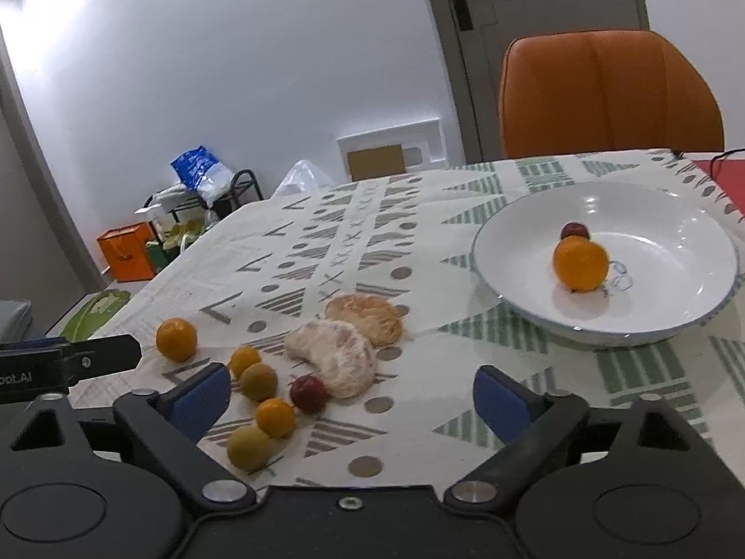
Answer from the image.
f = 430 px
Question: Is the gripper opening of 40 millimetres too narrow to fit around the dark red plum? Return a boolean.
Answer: false

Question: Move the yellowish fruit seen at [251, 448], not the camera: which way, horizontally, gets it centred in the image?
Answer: right

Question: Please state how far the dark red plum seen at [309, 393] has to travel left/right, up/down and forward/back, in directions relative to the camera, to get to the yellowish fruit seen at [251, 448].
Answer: left by 33 millimetres, down by 27 millimetres, back by 31 millimetres

